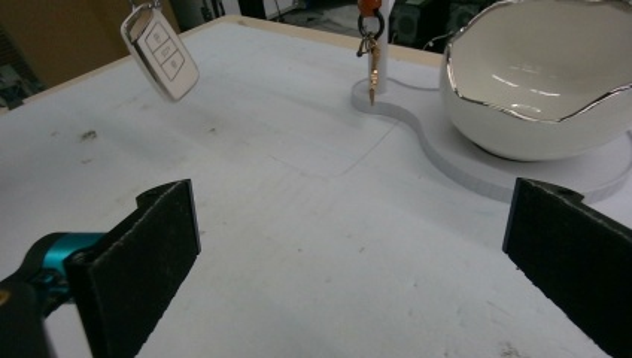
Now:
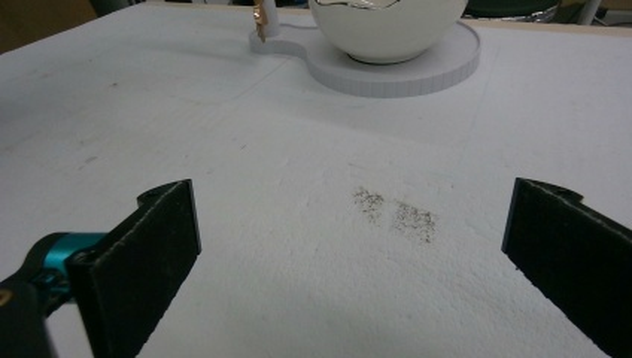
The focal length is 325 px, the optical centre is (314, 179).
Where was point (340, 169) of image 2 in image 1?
[478, 307]
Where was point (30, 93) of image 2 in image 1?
[132, 128]
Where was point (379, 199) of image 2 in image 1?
out of view
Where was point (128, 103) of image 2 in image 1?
[230, 160]
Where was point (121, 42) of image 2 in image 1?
[213, 71]
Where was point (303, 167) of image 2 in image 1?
[433, 296]
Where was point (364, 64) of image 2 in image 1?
[493, 157]
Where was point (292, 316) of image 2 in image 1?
out of view
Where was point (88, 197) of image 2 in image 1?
[202, 288]
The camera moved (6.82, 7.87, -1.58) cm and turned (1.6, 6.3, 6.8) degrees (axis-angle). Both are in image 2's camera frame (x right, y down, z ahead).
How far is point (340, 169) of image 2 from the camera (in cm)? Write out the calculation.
Match in image 1: (478, 307)
Lens distortion: small
Without the rotation = (478, 307) rotated by (-1.6, -6.3, -6.8) degrees = (451, 293)
Shift in y = 293 - 169 = 124 px
Pixels from centre = 293 - 179 = 114 px
Depth = (focal length · move down - pixels from centre · move ahead) / shift = (325 · 7.87 - 114 · (-1.58)) / 124 = (2557.75 - (-180.12)) / 124 = 2737.87 / 124 = 22.1 cm
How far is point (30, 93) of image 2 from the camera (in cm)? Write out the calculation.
Match in image 1: (132, 128)
Lens distortion: small
Without the rotation = (132, 128) rotated by (-1.6, -6.3, -6.8) degrees = (78, 159)
Shift in y = 159 - 93 = 66 px
Pixels from centre = 159 - 179 = -20 px
Depth = (focal length · move down - pixels from centre · move ahead) / shift = (325 · 7.87 - (-20) · (-1.58)) / 66 = (2557.75 - 31.6) / 66 = 2526.15 / 66 = 38.3 cm
